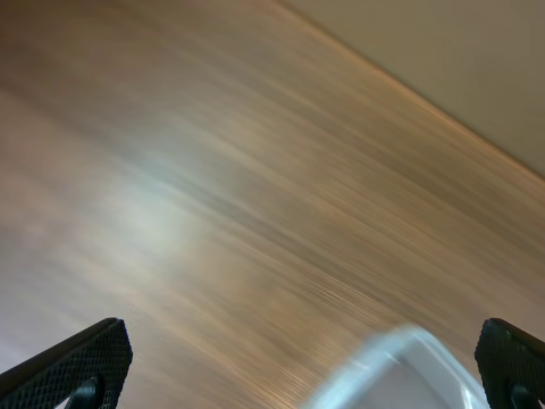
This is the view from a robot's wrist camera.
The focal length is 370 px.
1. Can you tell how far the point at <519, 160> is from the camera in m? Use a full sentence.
In this image, the depth of the point at <519, 160> is roughly 0.424 metres.
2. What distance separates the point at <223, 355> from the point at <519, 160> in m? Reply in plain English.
Straight-line distance, the point at <223, 355> to the point at <519, 160>: 0.409 metres.
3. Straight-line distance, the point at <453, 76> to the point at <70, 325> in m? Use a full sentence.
The distance from the point at <453, 76> to the point at <70, 325> is 0.467 metres.
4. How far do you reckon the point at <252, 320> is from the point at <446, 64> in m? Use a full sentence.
The direct distance between the point at <252, 320> and the point at <446, 64> works out to 0.339 metres.
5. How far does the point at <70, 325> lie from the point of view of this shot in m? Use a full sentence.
Measured from the camera, the point at <70, 325> is 0.365 metres away.
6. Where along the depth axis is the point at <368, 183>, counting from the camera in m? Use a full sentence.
The point at <368, 183> sits 0.410 metres from the camera.
